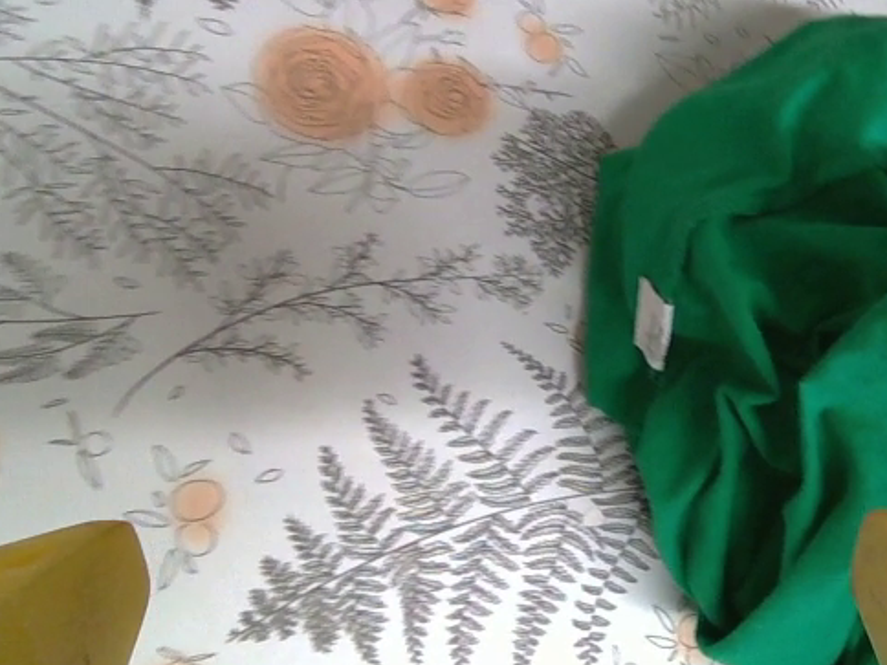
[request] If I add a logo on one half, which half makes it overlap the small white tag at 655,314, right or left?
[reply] Right.
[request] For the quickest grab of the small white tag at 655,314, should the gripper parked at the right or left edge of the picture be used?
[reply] Right.
